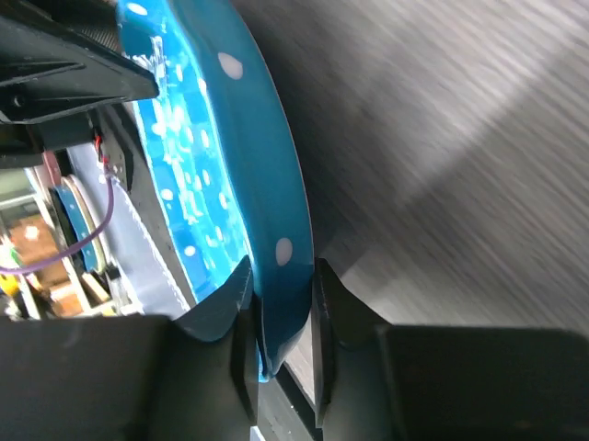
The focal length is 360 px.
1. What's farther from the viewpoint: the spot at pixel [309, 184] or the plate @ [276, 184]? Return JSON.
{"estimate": "spot at pixel [309, 184]"}
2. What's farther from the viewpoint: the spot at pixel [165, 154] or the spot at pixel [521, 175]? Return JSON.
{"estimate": "spot at pixel [165, 154]"}
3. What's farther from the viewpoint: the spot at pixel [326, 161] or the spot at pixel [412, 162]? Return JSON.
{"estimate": "spot at pixel [326, 161]"}
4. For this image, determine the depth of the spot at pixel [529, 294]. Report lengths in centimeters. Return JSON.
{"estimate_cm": 9.8}
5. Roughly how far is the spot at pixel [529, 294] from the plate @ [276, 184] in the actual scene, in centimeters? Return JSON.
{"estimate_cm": 7.6}
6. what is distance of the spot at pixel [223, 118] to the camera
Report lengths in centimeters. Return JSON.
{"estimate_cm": 9.6}
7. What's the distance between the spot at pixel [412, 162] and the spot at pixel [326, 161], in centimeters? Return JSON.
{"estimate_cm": 4.0}
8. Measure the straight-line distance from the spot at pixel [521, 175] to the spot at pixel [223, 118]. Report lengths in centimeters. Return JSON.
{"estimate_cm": 7.7}
